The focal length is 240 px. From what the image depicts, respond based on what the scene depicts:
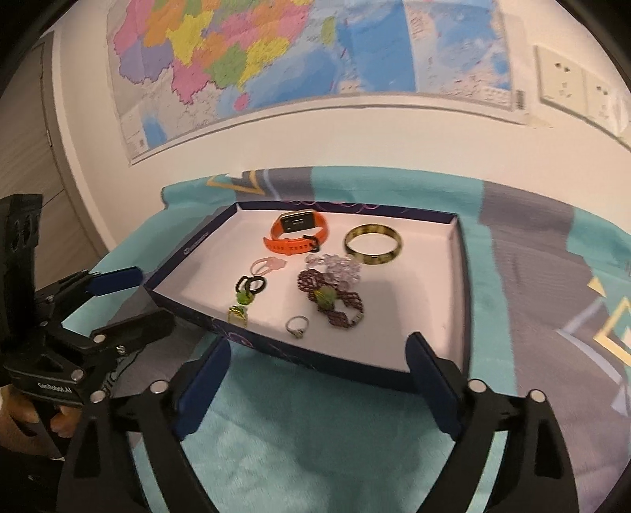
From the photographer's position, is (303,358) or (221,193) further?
(221,193)

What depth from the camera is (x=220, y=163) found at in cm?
42.8

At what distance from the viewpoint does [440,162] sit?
27.8 centimetres

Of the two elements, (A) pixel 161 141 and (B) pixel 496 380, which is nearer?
(B) pixel 496 380

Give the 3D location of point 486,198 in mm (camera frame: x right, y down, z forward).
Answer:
(231, -102, 258)

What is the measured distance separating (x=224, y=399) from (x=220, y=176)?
1.388ft

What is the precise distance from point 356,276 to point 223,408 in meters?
0.153

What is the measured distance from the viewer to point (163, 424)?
4.8 centimetres

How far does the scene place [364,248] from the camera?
24.9 cm

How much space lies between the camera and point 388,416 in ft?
0.414

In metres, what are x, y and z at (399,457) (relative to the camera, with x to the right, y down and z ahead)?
(0.048, 0.107, 0.104)

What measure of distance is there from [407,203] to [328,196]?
12.2 centimetres

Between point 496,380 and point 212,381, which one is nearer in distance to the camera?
point 212,381

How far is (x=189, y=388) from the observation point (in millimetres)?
66

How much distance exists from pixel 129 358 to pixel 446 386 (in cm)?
26.7

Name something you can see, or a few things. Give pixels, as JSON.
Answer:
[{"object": "green-brown bangle", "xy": [374, 245]}, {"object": "orange watch", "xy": [298, 233]}, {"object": "clear bead bracelet", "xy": [335, 266]}, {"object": "pink ring", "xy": [268, 266]}, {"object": "dark purple beaded bracelet", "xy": [331, 302]}, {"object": "silver ring", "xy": [297, 326]}]

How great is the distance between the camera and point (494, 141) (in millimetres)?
221

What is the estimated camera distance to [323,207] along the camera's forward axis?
28.6 centimetres
